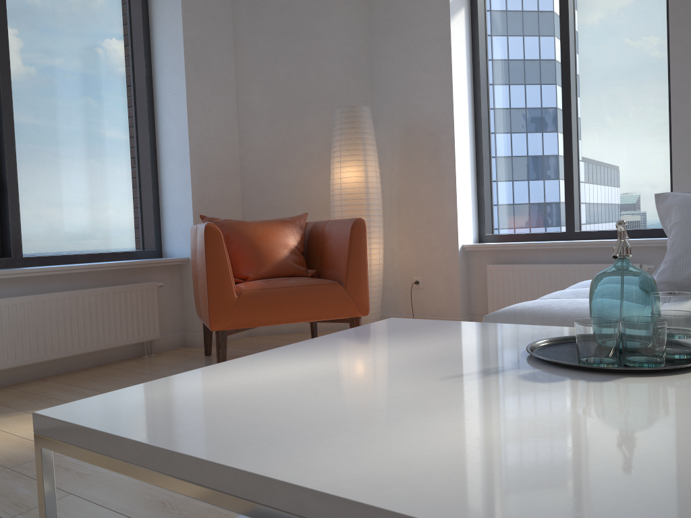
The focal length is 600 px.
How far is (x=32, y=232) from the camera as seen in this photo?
3.56 metres

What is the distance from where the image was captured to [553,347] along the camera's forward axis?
127cm

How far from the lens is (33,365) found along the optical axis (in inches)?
127

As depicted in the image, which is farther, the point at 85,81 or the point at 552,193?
the point at 552,193

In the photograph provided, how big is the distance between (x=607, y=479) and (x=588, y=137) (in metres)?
3.80

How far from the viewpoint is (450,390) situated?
97 cm

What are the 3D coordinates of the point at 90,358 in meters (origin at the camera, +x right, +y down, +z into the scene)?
(-1.49, 0.58, 3.49)

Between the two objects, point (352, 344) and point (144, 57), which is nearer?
point (352, 344)

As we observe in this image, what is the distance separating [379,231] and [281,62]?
145 centimetres

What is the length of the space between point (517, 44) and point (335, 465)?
416cm

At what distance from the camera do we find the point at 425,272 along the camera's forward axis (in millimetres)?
4250

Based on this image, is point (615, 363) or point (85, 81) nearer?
point (615, 363)

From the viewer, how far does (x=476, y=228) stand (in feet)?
14.2

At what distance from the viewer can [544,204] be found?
165 inches

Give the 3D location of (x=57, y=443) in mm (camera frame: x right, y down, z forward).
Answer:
(-436, 280, 907)

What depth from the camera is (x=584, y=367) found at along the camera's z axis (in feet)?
3.45

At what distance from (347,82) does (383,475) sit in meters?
4.05

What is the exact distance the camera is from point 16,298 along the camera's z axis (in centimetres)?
306

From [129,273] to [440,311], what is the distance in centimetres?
209

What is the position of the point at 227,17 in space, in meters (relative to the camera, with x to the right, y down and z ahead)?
(-0.83, -1.70, 4.21)

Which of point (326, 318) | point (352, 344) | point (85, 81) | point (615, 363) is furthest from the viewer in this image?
point (85, 81)

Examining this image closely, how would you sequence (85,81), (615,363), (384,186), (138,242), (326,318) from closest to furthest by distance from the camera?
(615,363) → (326,318) → (85,81) → (138,242) → (384,186)

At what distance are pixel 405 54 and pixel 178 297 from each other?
2.32 metres
